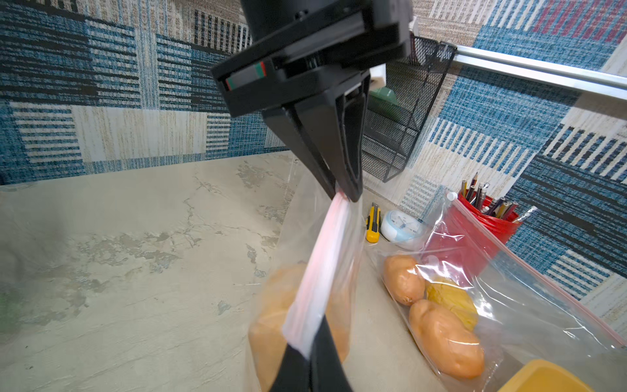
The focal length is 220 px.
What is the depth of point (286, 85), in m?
0.11
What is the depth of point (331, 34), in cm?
9.0
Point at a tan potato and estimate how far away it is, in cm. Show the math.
Location: (451, 346)
Opposite edges: (428, 357), (462, 324)
Apparent size = sqrt((462 - 428)^2 + (357 - 324)^2) = 47 px
Physical size: about 5.9 cm
Distance = focal length * physical size / apparent size = 220 * 5.9 / 47 = 27.6 cm
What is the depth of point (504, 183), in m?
0.52
